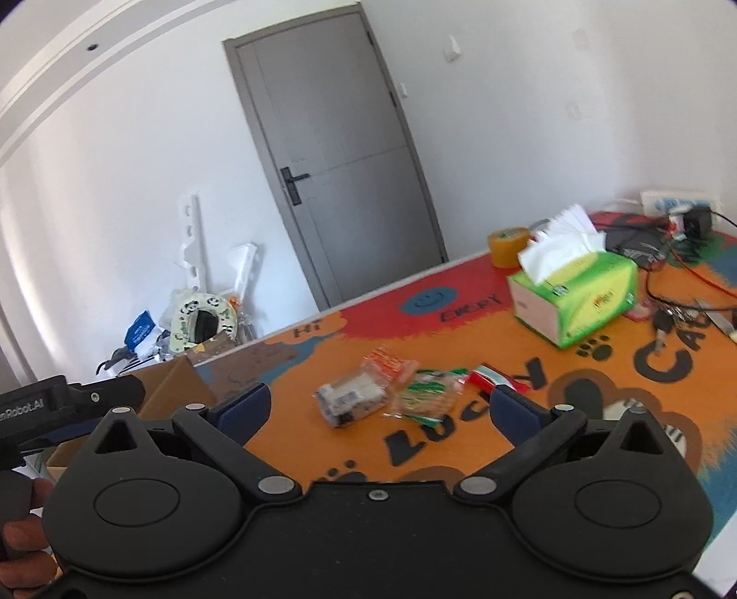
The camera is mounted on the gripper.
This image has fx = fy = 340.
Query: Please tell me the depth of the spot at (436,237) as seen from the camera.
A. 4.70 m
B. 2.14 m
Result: B
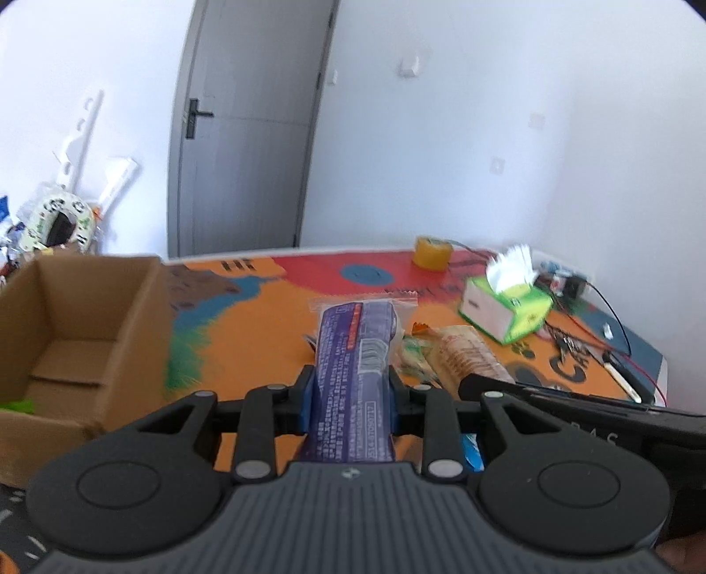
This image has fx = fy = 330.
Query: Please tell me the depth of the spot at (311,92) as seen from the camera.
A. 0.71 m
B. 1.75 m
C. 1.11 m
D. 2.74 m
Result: B
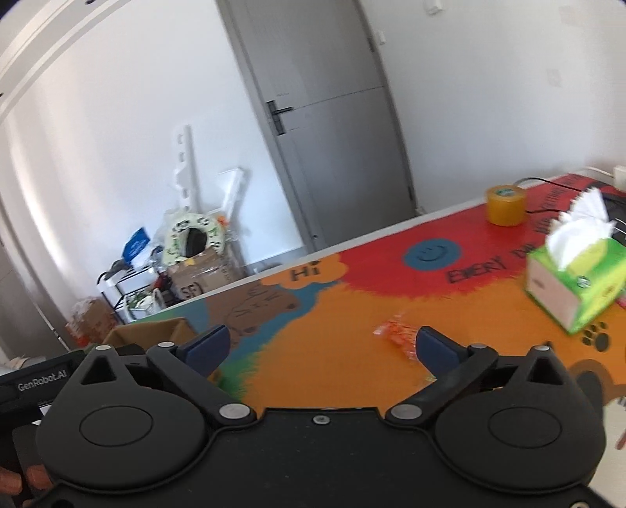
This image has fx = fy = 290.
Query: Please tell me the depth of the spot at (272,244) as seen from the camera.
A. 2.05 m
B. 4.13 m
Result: A
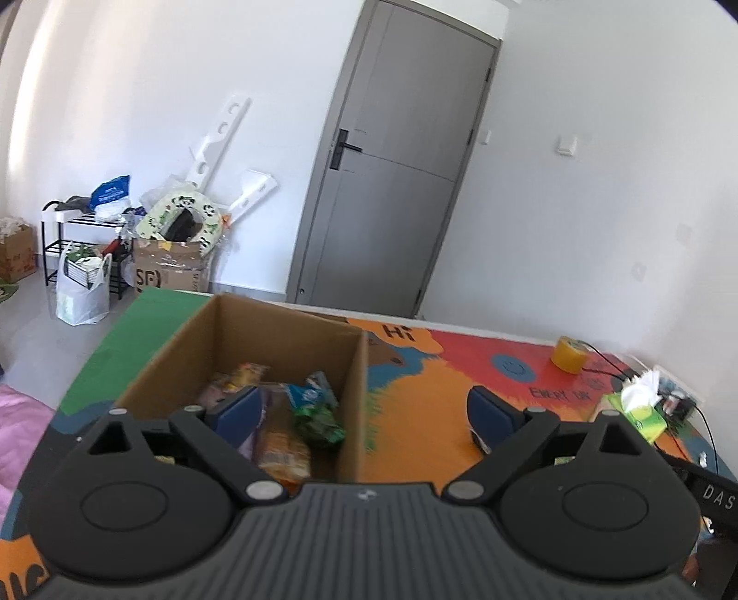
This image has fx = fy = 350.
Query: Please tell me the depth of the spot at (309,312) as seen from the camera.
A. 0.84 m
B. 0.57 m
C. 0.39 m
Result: B
